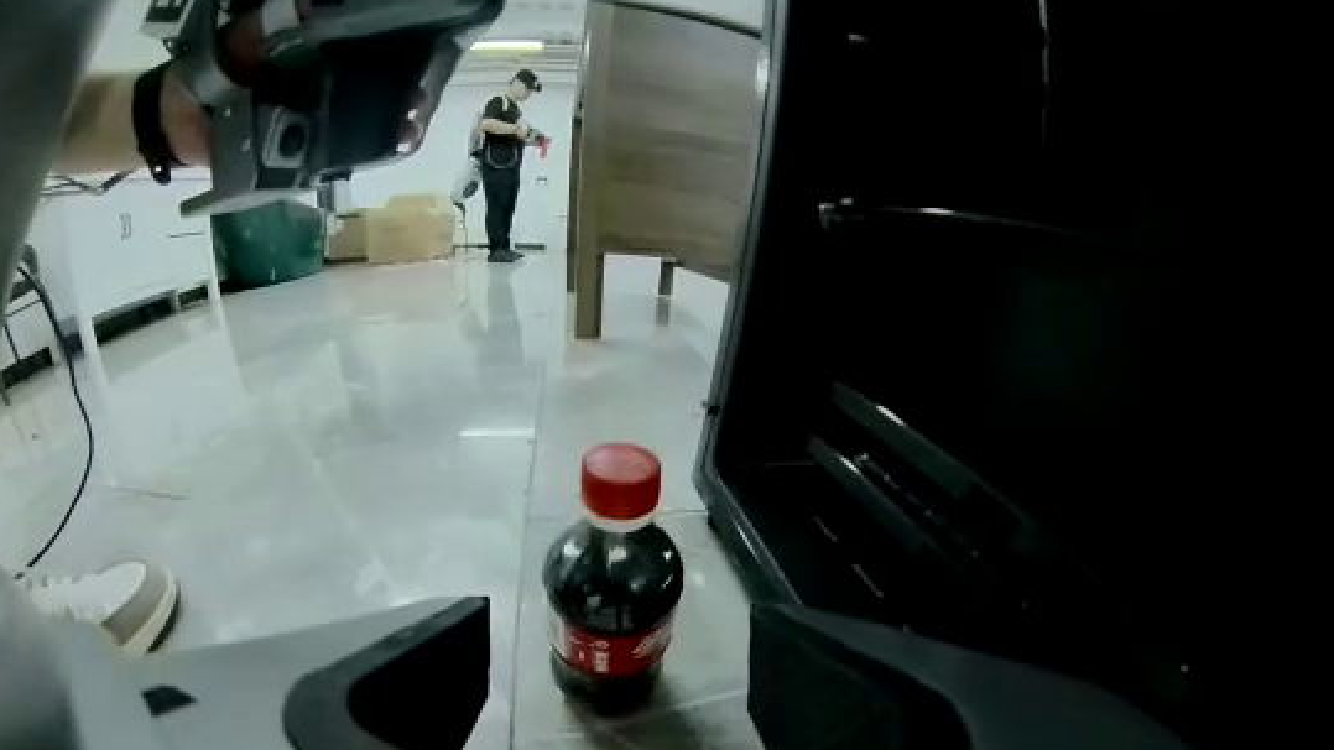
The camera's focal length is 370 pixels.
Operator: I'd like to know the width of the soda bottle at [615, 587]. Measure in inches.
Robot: 2.3 inches.
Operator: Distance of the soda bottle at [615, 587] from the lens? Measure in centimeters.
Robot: 13.5 centimeters.
